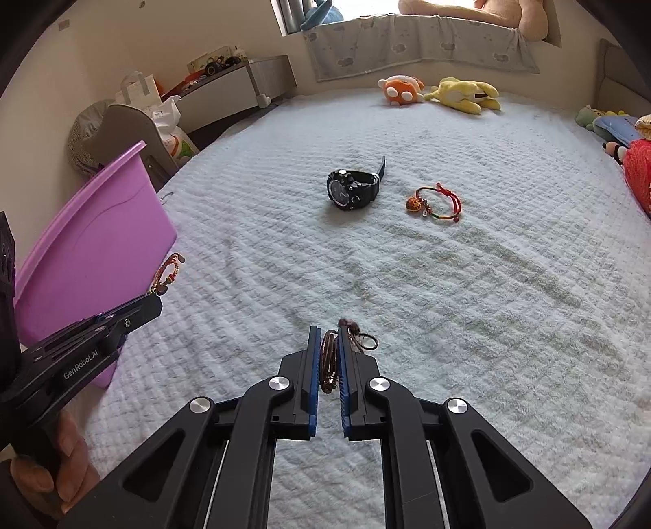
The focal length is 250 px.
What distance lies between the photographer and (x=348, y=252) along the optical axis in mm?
264

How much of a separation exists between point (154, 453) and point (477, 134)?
0.664 m

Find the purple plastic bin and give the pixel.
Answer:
[94, 248]

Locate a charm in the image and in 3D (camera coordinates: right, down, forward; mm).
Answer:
(438, 202), at (141, -97, 286)

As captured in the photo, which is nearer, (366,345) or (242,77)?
(366,345)

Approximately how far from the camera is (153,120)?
0.599 meters

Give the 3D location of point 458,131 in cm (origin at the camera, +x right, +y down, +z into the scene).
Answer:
(29.8, -33.2, 43.9)

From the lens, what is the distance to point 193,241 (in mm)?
364

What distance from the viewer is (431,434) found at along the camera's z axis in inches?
2.58

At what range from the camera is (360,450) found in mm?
144

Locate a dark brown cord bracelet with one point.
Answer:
(330, 358)

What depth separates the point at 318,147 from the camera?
0.481m

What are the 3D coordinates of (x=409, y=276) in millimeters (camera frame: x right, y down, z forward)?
(78, -2, 231)

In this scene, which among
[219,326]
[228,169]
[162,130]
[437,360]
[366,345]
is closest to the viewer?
[437,360]

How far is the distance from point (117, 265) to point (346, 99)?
37.37 inches

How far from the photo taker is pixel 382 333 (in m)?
0.199

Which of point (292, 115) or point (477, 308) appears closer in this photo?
point (477, 308)

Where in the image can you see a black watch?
(352,189)

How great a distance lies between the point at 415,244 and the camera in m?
0.251

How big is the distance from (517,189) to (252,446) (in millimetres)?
425

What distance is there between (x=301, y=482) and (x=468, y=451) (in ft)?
0.472
